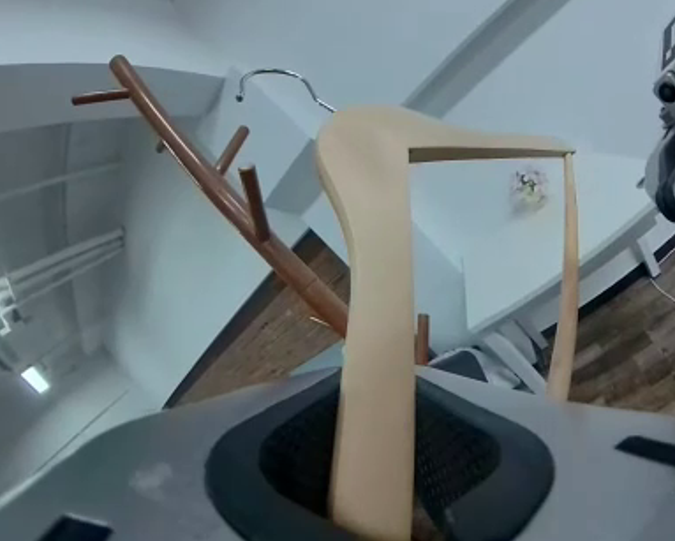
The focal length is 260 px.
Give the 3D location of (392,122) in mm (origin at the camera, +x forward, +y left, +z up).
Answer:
(127, -29, 80)

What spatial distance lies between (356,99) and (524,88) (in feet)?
2.403

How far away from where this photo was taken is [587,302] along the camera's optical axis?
42.87 inches

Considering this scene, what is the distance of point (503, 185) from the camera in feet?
3.356

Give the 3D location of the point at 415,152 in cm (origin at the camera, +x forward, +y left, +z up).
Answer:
(12.8, -4.1, 6.3)

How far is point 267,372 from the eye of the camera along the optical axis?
2.445 meters

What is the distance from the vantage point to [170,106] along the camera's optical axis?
88.9 cm

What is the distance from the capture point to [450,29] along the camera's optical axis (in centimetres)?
72.6

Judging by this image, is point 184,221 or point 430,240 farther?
point 184,221

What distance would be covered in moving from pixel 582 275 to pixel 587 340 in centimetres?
78.5

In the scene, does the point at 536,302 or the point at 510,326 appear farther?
the point at 510,326

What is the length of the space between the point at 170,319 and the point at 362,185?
3036 mm

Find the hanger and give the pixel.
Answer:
(374, 314)

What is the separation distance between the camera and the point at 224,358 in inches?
103.90

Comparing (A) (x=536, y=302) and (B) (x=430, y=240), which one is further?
(B) (x=430, y=240)

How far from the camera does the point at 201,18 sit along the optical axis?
3.347ft

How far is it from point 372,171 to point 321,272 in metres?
1.601

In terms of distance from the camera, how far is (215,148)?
1.140 m
